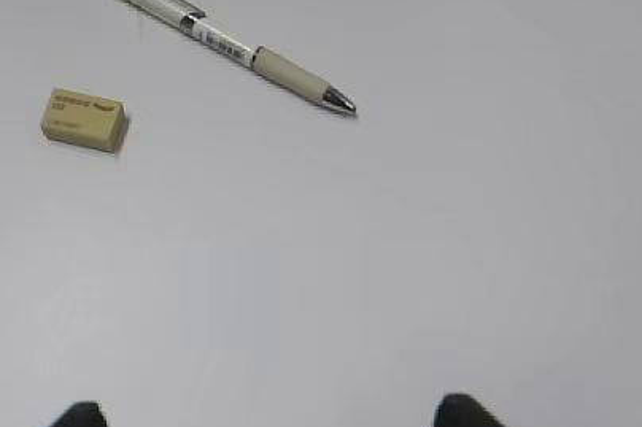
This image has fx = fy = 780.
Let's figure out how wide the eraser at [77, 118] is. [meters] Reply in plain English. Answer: Around 0.023 m across.
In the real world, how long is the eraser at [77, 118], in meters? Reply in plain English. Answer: It measures roughly 0.034 m.
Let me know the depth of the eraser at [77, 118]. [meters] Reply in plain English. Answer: I'd estimate 0.349 m.
